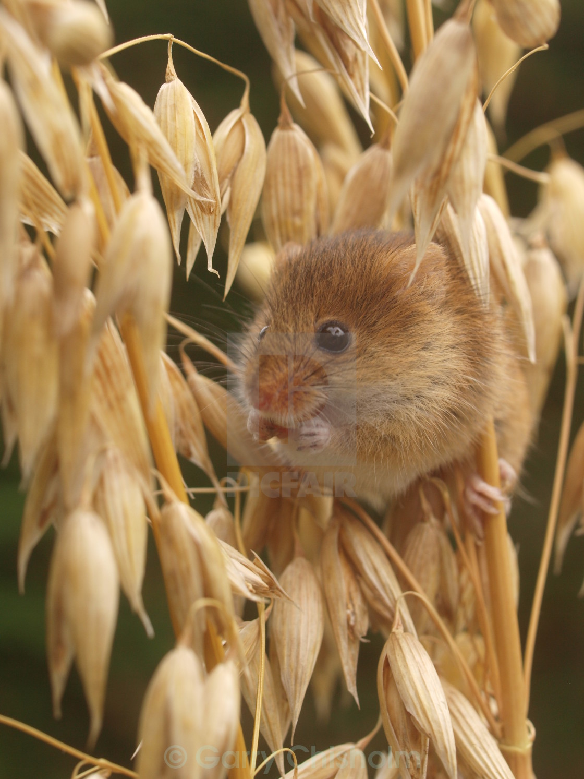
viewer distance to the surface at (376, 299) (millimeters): 150
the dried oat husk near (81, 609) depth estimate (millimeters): 98
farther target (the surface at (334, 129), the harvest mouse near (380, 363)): surface at (334, 129)
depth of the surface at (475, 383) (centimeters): 15
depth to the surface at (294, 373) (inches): 6
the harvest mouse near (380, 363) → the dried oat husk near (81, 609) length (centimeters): 6
